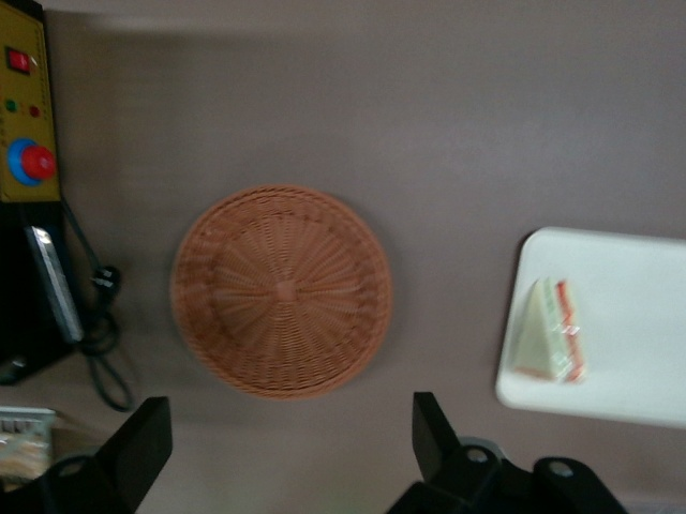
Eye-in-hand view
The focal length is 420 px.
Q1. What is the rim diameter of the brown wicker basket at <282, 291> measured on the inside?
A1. ~0.275 m

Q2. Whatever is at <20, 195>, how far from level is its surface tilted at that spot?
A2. ~88 degrees

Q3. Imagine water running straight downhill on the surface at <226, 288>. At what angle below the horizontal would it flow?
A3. ~1 degree

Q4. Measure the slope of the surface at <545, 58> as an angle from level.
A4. ~0 degrees

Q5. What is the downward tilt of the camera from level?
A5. ~80 degrees

